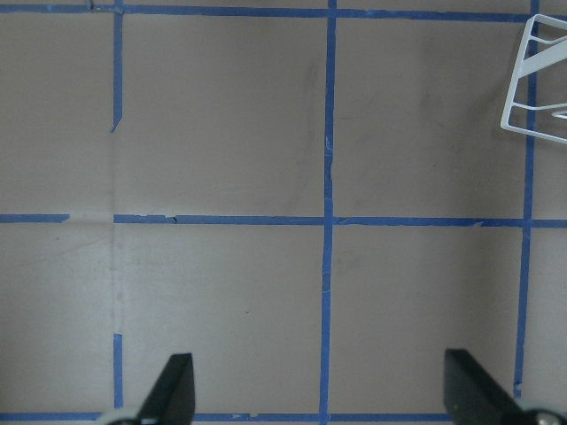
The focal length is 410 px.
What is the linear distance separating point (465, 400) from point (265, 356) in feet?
1.287

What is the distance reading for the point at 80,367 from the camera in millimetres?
491

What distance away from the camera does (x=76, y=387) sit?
492mm

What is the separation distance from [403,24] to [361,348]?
0.384 m

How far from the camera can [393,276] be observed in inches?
19.37

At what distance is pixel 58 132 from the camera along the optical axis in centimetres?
47.4

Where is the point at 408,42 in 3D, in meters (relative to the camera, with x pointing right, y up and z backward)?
(0.143, 0.197, -0.476)

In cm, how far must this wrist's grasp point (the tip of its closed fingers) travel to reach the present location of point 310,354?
35.4

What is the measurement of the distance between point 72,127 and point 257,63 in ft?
0.740

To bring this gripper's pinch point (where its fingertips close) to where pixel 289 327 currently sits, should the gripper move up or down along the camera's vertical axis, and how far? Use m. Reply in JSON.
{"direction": "down", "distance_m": 0.080}

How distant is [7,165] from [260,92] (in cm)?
30.5

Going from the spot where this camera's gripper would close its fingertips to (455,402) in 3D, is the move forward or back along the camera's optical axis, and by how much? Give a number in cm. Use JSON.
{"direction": "back", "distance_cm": 2.5}

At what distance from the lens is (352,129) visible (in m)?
0.481

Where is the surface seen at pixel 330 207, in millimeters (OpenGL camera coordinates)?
(53, 6, -485)

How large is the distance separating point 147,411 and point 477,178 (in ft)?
1.541

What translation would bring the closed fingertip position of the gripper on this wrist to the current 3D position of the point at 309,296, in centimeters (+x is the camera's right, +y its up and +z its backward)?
(1.7, -4.2, -33.1)

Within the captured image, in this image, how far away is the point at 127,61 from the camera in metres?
0.471

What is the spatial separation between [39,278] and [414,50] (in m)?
0.512

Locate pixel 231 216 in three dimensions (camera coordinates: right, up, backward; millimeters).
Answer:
(-63, -5, -484)

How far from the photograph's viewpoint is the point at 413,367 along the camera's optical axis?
1.637 ft

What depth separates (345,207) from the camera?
1.594ft

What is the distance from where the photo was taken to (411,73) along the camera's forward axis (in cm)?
47.8
